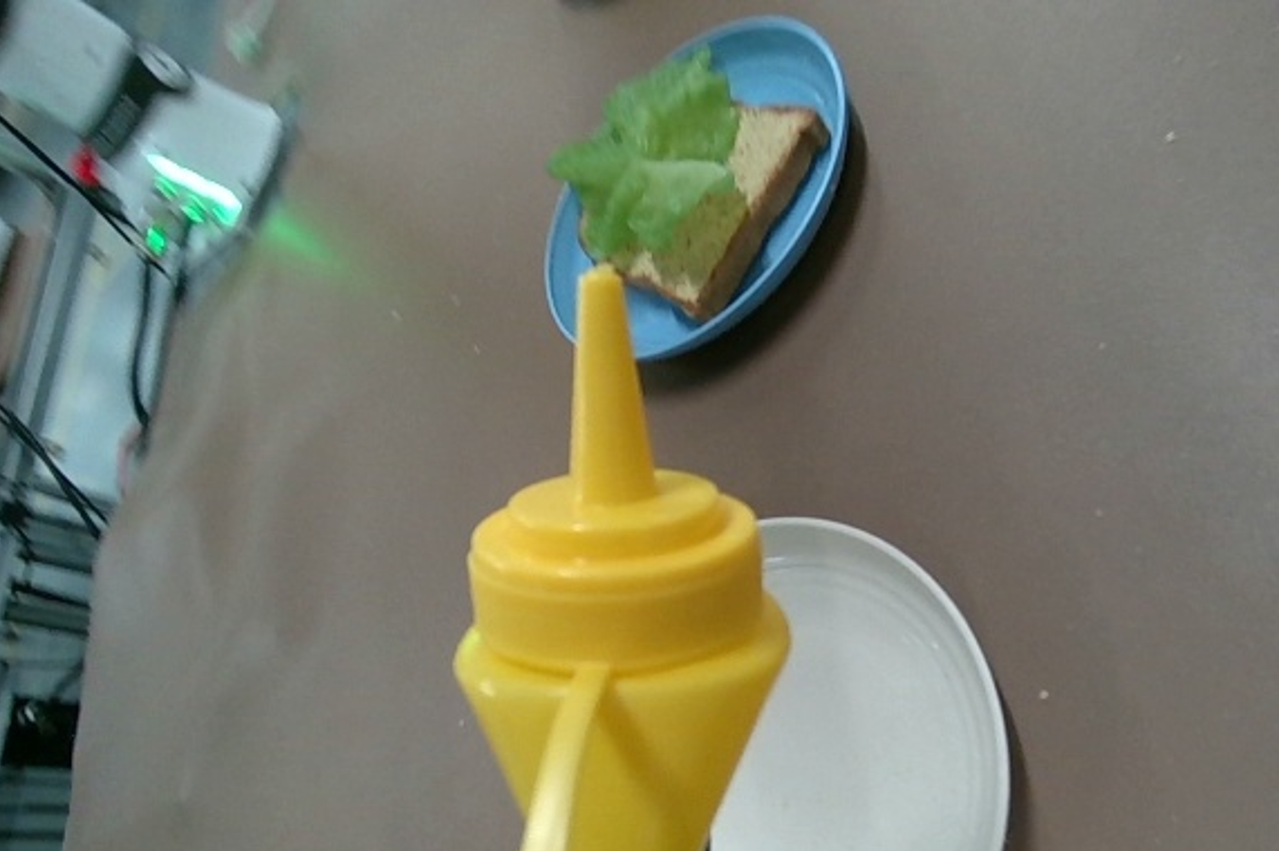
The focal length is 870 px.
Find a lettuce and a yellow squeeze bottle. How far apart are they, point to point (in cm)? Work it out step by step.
Lettuce: pixel (655, 157), depth ≈ 43.6 cm
Yellow squeeze bottle: pixel (621, 659), depth ≈ 9.8 cm
Offset in the image plane ≈ 20.8 cm
Depth offset = 43.6 - 9.8 = 33.8 cm
Straight-line distance = sqrt(offset in the image plane^2 + depth offset^2) = sqrt(20.8^2 + 33.8^2) = 39.7 cm
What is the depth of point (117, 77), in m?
0.812
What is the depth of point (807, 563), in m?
0.351
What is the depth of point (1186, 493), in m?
0.288
